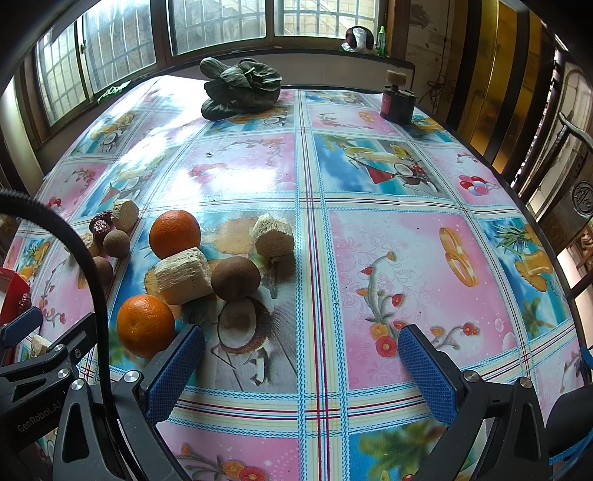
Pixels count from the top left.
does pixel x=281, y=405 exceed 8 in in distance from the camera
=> no
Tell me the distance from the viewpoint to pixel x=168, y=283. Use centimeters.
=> ~10.4 cm
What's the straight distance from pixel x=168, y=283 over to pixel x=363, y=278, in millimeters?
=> ~109 mm
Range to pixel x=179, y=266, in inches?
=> ~4.2 in
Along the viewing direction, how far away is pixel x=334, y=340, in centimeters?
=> ~11.1 cm
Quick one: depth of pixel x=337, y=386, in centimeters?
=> ~9.7 cm
